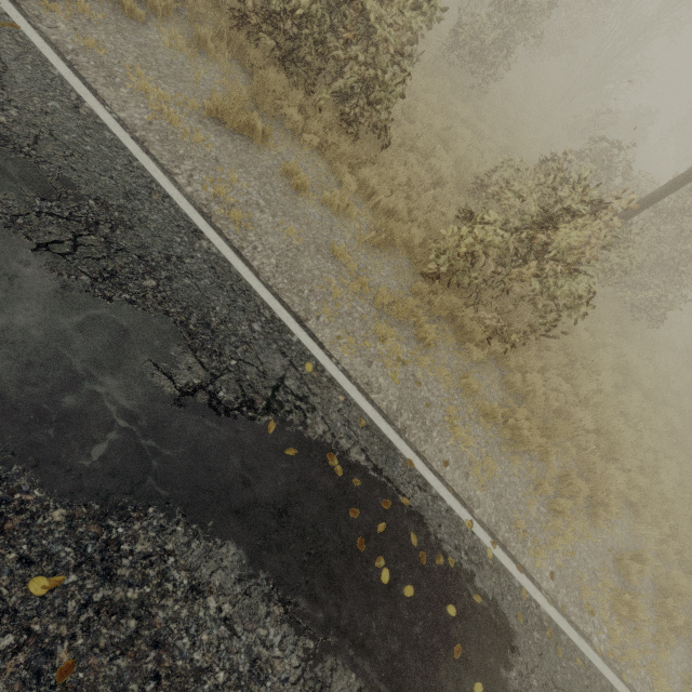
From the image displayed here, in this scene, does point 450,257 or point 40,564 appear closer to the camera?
point 40,564

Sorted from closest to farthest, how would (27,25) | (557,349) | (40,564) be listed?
(40,564) → (27,25) → (557,349)

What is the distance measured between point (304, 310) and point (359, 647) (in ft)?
14.0

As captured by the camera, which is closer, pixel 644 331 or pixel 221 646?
pixel 221 646

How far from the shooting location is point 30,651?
2621mm

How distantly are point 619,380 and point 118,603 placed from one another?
39.9 feet

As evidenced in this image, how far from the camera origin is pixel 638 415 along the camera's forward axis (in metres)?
9.62

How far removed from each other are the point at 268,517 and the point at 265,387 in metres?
1.51

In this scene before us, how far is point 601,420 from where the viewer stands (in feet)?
26.7

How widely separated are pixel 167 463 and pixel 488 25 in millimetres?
15509

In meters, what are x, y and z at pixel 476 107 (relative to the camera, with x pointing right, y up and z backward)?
(5.06, 9.25, -13.43)

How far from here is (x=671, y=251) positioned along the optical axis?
35.6 feet

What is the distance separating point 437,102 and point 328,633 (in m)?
13.7

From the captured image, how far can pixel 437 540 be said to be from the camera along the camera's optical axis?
482cm

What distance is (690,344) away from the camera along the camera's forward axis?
44.8 feet

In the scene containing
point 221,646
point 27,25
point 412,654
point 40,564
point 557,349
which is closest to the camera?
point 40,564

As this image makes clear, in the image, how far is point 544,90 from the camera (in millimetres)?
19500

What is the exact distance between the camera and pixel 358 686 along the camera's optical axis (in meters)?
3.60

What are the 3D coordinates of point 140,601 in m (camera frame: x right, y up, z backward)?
(-1.80, -2.24, -3.03)

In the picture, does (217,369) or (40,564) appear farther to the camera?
(217,369)

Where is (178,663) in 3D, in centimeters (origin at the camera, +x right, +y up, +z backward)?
(-145, -275, -299)

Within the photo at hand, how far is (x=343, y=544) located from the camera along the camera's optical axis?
412 cm

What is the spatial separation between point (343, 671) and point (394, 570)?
112 cm
